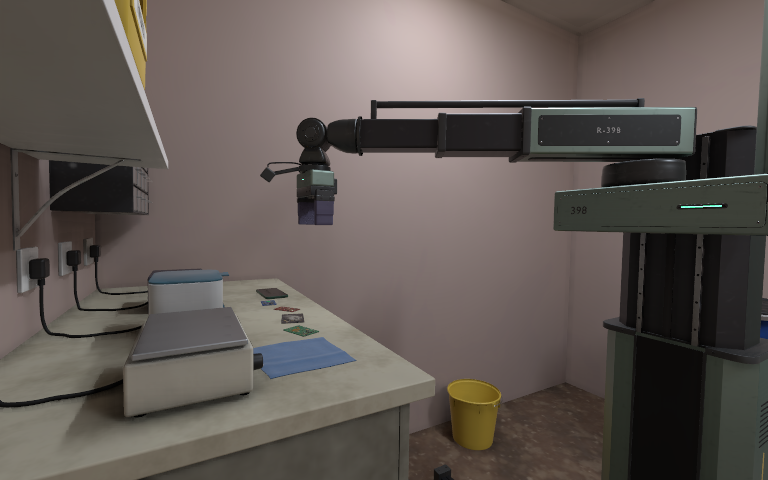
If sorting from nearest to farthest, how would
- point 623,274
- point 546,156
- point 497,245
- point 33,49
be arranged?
point 33,49
point 546,156
point 623,274
point 497,245

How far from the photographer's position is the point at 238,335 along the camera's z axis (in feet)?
1.586

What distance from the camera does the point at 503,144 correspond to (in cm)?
70.8

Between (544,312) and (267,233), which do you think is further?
(544,312)

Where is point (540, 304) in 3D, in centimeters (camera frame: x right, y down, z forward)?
(107.8, 44.4, 240.2)

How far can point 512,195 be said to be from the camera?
7.279 feet

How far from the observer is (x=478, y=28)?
2.019 meters

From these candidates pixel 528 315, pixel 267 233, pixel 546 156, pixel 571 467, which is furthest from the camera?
pixel 528 315

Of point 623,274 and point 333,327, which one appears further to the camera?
point 623,274

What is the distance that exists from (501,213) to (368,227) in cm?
93.3

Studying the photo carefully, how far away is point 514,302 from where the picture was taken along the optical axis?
7.454 feet

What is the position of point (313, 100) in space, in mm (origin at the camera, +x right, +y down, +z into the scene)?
(-317, -626, 1565)

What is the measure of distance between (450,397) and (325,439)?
5.069ft

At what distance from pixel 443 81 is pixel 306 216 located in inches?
57.37

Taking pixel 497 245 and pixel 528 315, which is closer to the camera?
pixel 497 245

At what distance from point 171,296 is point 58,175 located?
0.458 m

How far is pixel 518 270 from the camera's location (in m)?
2.277

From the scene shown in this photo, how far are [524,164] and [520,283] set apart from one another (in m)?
0.776

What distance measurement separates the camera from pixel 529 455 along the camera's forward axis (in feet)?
5.721

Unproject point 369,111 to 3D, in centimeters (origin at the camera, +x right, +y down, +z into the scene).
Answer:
(-7.1, -62.8, 170.3)

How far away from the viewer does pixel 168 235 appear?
51.87 inches

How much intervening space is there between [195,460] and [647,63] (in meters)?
2.816

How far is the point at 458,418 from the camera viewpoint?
1797 millimetres
